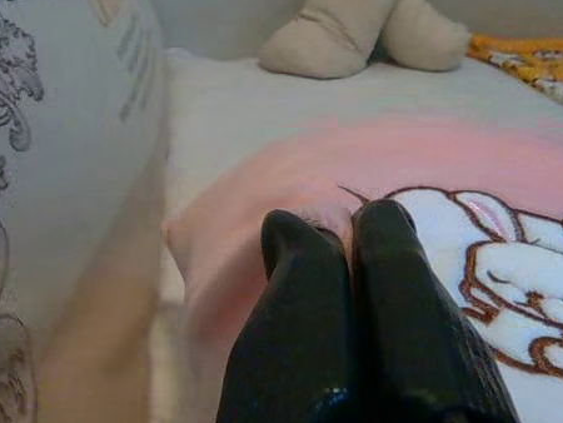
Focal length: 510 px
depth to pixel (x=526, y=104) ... 0.957 metres
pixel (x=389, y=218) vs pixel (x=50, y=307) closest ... pixel (x=389, y=218)
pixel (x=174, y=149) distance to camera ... 0.715 metres
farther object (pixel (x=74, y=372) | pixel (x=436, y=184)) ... pixel (x=74, y=372)
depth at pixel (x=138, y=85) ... 0.608 metres
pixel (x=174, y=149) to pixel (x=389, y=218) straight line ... 0.652 metres
